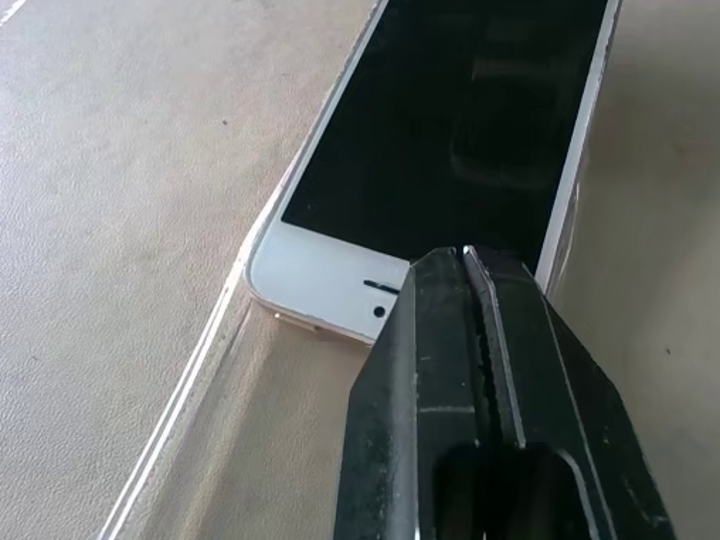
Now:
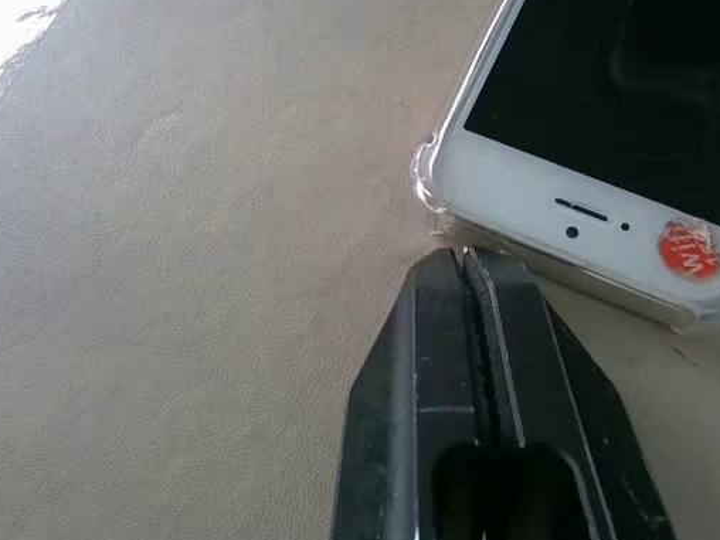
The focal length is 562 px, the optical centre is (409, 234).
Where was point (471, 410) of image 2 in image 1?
on the gripper
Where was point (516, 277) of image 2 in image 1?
on the gripper
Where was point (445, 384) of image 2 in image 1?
on the gripper
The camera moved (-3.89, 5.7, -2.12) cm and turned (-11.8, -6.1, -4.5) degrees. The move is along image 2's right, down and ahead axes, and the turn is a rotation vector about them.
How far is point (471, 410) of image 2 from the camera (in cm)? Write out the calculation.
Match in image 1: it moves with the camera, so can't triangulate
Estimated depth ~ 5.8 cm
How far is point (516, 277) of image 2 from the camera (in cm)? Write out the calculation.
Match in image 1: it moves with the camera, so can't triangulate
Estimated depth ~ 7.7 cm
